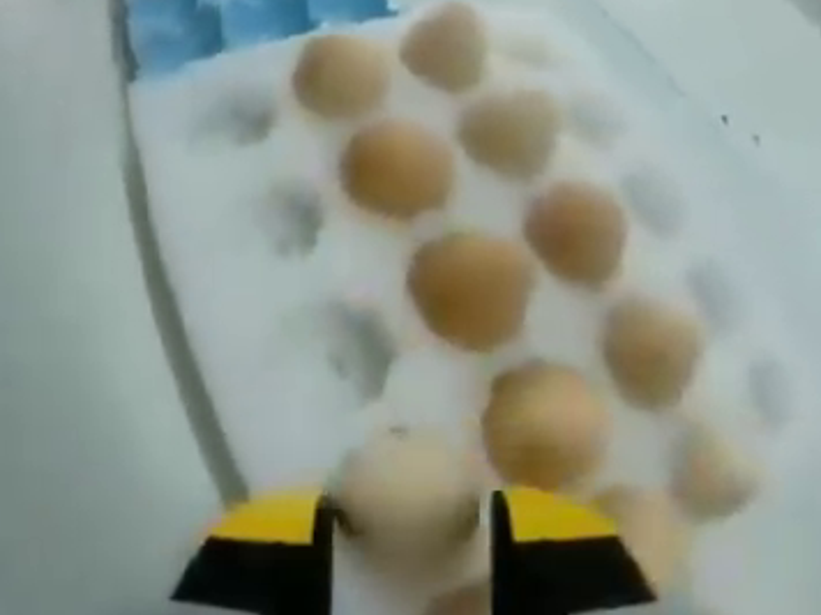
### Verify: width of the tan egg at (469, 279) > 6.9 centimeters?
no

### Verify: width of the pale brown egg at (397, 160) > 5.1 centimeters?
no

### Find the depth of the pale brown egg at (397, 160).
The pale brown egg at (397, 160) sits about 6.6 inches away.

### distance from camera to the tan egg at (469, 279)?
Roughly 5.9 inches from the viewpoint.

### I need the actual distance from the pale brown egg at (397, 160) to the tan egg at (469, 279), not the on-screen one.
Estimated: 2.0 inches.

